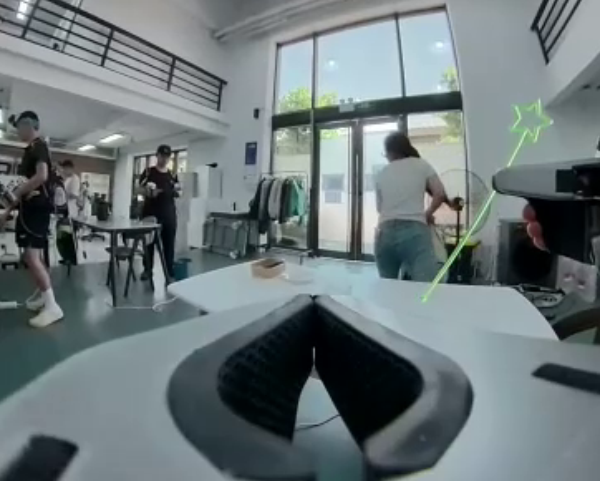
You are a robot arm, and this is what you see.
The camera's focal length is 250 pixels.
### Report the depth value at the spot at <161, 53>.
approximately 3.37 m

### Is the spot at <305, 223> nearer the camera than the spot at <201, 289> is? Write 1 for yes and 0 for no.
0

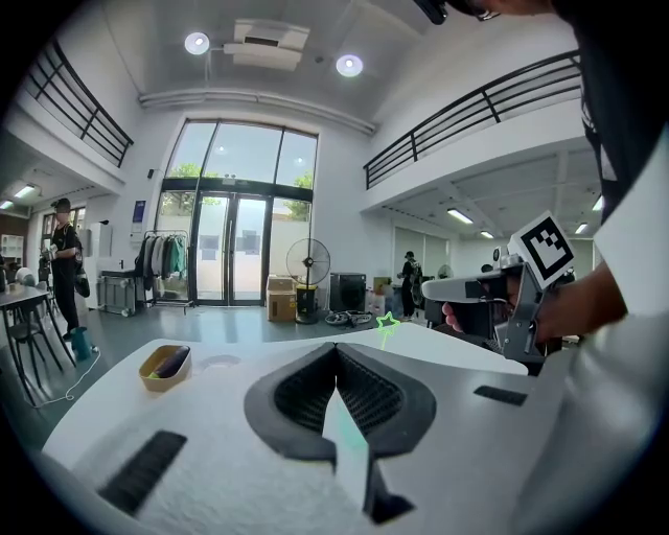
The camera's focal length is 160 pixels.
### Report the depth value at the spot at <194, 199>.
approximately 2.52 m

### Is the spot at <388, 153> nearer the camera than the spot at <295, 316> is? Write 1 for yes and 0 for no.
0

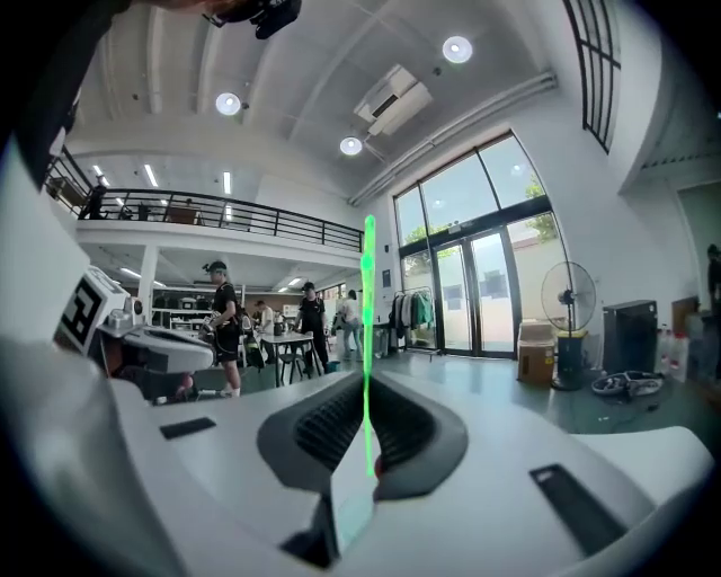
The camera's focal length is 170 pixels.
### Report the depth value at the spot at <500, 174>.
approximately 2.55 m

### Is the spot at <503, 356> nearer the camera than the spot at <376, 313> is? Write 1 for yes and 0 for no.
1

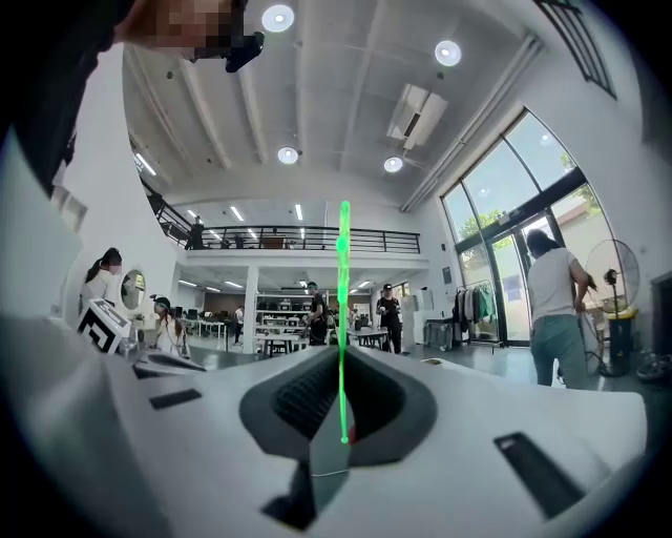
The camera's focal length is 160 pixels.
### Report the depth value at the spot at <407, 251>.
approximately 5.11 m

